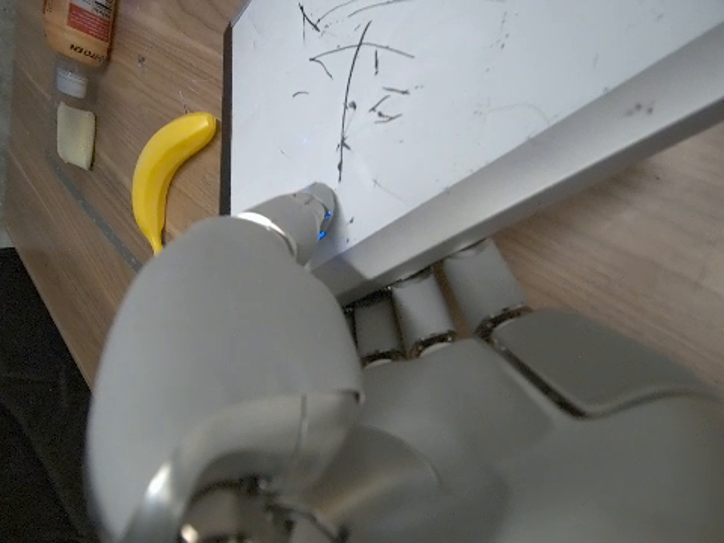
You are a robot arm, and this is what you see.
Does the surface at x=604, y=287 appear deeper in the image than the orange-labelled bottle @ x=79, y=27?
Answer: no
